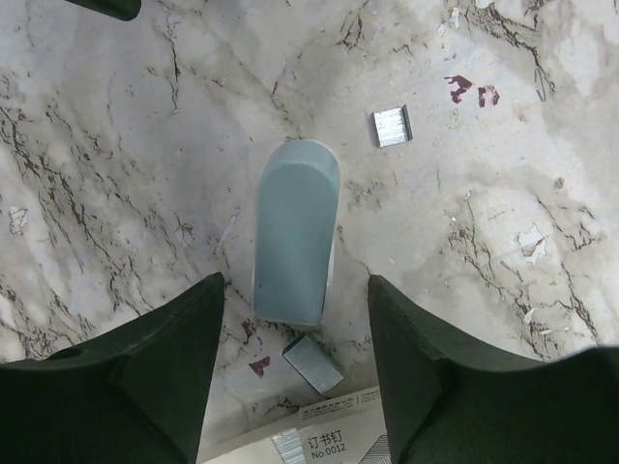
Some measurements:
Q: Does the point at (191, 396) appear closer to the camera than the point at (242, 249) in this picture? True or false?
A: True
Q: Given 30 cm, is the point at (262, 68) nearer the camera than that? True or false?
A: True
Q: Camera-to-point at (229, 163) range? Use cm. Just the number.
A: 14.9
